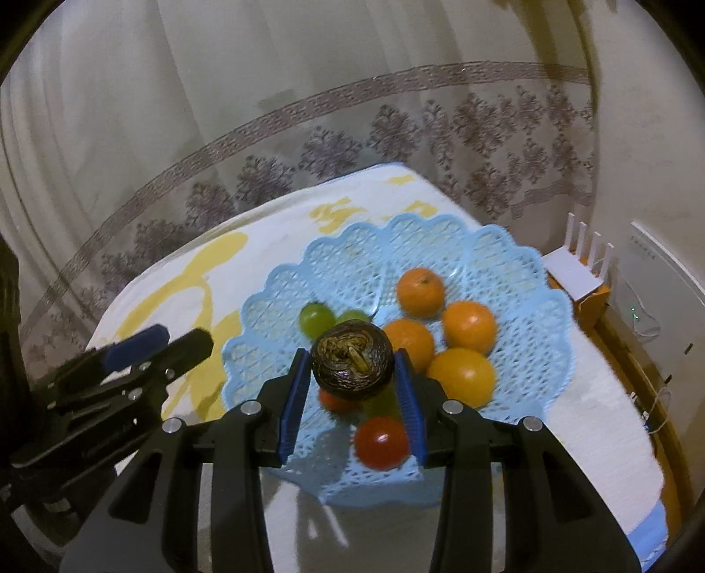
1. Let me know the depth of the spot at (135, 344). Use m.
approximately 0.143 metres
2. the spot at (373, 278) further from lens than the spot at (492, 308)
yes
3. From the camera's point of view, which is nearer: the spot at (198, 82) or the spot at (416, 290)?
the spot at (416, 290)
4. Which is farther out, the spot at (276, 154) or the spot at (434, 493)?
the spot at (276, 154)
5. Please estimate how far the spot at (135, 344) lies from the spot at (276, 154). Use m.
approximately 0.503 metres
